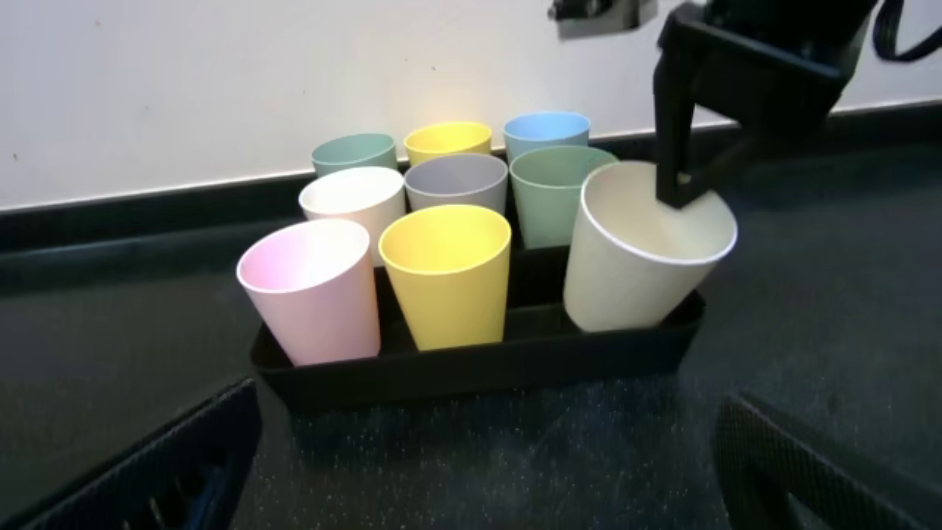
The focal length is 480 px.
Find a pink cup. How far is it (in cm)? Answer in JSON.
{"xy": [305, 267], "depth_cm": 29.7}
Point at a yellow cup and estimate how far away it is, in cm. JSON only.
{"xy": [446, 243], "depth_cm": 30.7}
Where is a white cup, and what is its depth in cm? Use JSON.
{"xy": [626, 262], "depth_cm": 24.0}
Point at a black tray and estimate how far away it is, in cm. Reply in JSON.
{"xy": [548, 354], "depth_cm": 26.8}
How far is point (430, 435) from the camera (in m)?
0.267
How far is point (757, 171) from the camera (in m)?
0.504
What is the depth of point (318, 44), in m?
0.427
